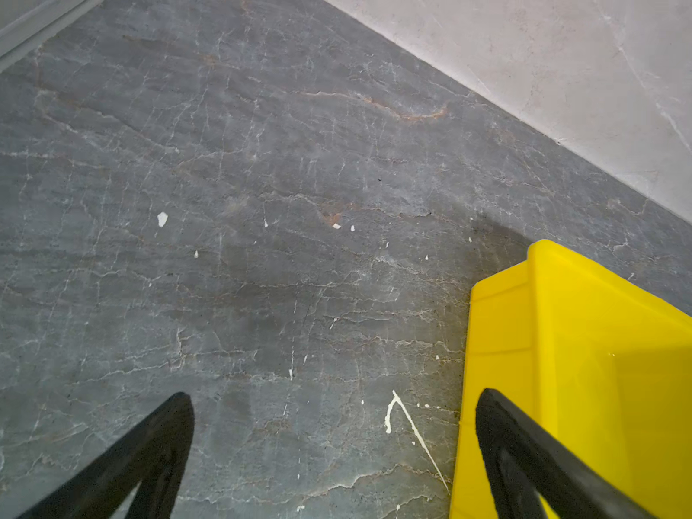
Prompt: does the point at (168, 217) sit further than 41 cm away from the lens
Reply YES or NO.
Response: NO

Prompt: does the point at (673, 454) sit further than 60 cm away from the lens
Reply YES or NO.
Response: NO

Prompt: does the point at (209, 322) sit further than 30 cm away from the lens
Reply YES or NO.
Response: NO

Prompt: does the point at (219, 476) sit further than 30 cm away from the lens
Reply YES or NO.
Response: NO

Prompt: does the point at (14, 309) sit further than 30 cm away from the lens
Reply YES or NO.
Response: NO

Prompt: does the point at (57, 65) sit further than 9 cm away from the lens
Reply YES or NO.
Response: YES

